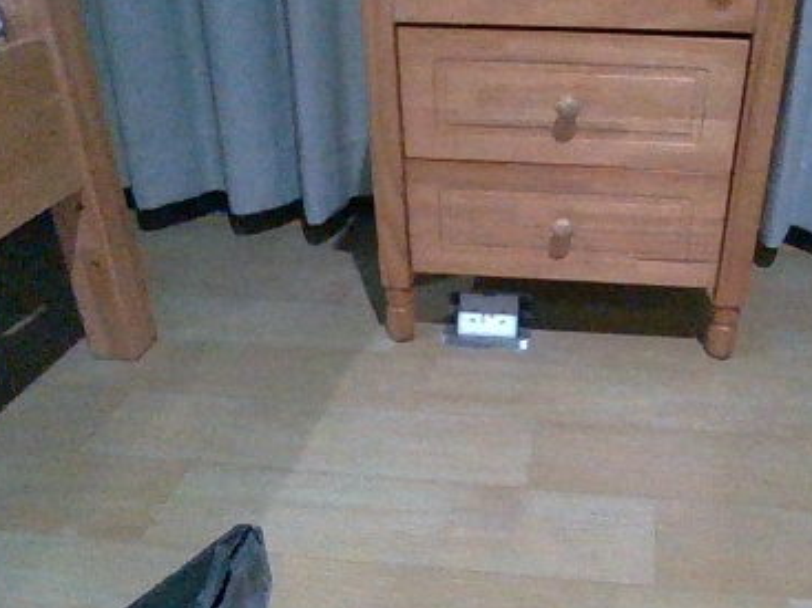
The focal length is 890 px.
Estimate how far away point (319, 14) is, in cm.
116.1
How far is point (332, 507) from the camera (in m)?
0.890
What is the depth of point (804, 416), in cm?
104.0
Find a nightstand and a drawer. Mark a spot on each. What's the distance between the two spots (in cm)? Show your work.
Nightstand: at (574, 69), depth ~ 92.3 cm
Drawer: at (613, 100), depth ~ 93.3 cm
Gap across the image ~ 5.2 cm
Depth gap = 93.3 - 92.3 = 1.0 cm
Distance = sqrt(gap across the image**2 + depth gap**2) = sqrt(5.2**2 + 1.0**2) = 5.3 cm
